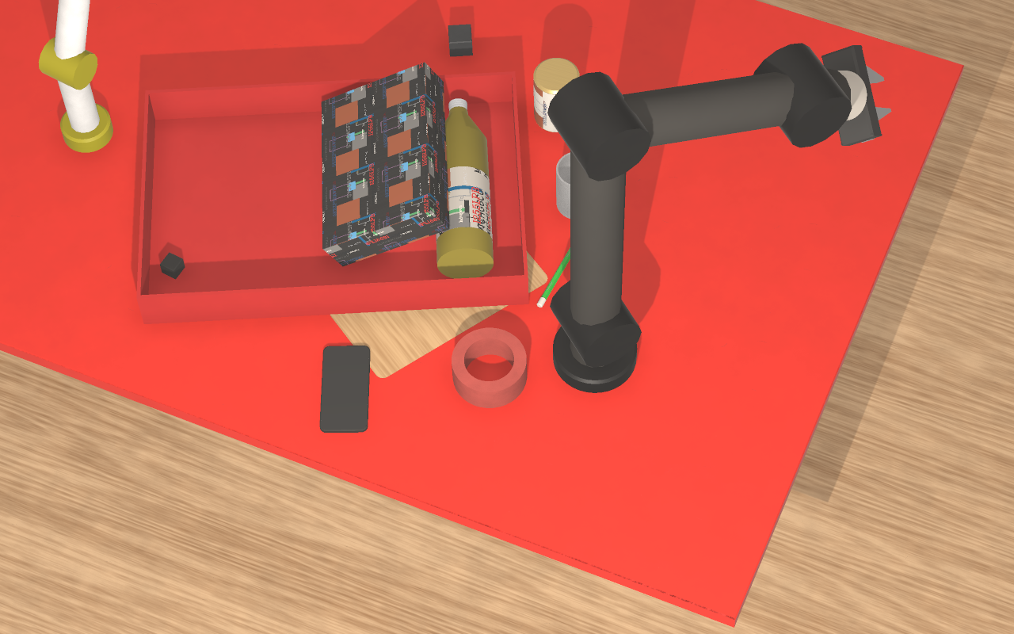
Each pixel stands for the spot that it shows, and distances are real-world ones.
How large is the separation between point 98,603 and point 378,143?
0.999 meters

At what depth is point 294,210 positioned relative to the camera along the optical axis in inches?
147.92

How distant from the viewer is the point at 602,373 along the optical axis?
11.637ft

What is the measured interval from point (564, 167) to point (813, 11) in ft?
3.988

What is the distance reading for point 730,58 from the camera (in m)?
3.905

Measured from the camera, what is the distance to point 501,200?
375.9cm

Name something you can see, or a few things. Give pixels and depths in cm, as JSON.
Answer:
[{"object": "cube", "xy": [172, 265], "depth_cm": 367.4}, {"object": "box", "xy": [384, 165], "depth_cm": 367.0}]

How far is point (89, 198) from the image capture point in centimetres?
378.2

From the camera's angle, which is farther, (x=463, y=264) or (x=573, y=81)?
(x=463, y=264)

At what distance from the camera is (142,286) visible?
3623mm

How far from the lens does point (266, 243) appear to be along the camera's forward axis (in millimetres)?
3724

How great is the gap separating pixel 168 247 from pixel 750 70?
100.1cm

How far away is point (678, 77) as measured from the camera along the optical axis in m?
3.886

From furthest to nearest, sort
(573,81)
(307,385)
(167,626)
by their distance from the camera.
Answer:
(167,626), (307,385), (573,81)

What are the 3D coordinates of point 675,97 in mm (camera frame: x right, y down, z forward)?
(224, -292, 3115)

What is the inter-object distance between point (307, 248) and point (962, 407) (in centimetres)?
128.8

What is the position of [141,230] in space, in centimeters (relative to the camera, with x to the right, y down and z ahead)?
(-57.0, -13.5, 365.6)

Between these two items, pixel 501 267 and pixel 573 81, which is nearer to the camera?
pixel 573 81
